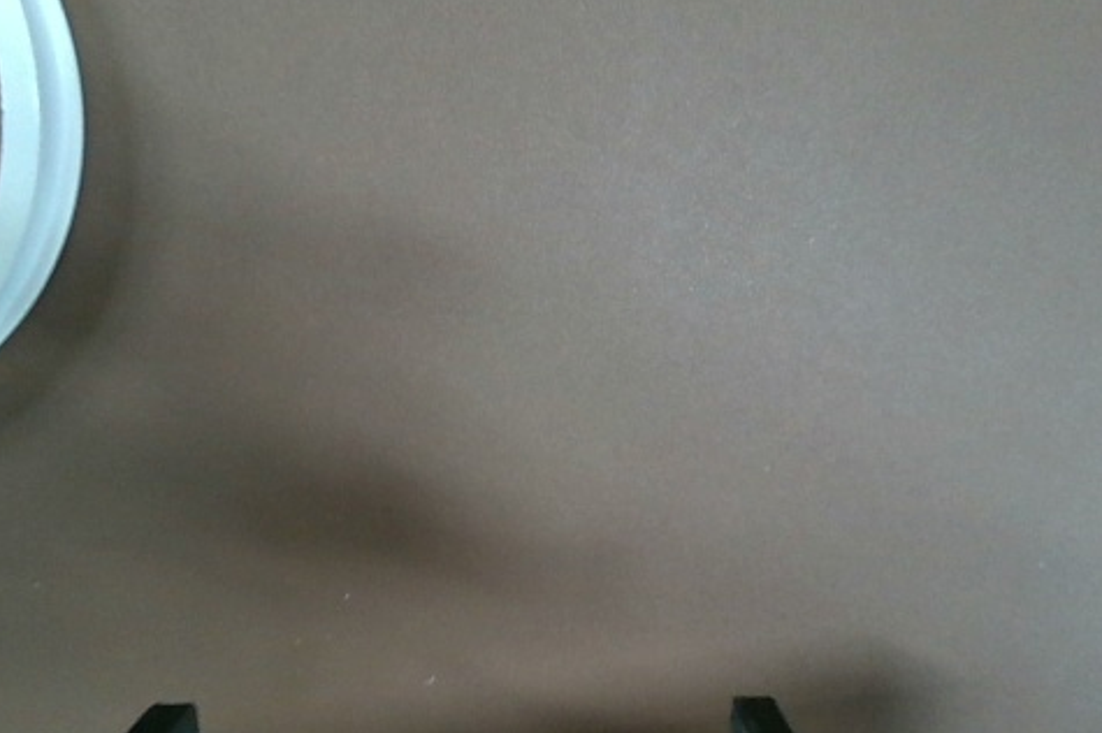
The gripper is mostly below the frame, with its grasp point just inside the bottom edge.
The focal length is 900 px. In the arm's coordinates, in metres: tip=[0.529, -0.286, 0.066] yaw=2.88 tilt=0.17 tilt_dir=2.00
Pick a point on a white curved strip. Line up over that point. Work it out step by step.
White curved strip: pixel (52, 70)
Where the gripper would land: (456, 554)
Error right in the image ~ -0.085 m
Error up in the image ~ 0.122 m
Image right, in the arm's axes = (cos(yaw), sin(yaw)) = (cos(2.88), sin(2.88)) = (-0.966, 0.259)
Image up, in the arm's axes = (-sin(yaw), cos(yaw)) = (-0.259, -0.966)
Move = error right * image right + error up * image up = -0.085 * (-0.966, 0.259) + 0.122 * (-0.259, -0.966) = (0.051, -0.140) m
Target = tip + move = (0.529, -0.286) + (0.051, -0.140) = (0.580, -0.426) m
Length of the move = sqrt(0.051**2 + (-0.140)**2) = 0.149 m
Lined up to begin with (within 0.02 m)? 0.149 >= 0.02, so no
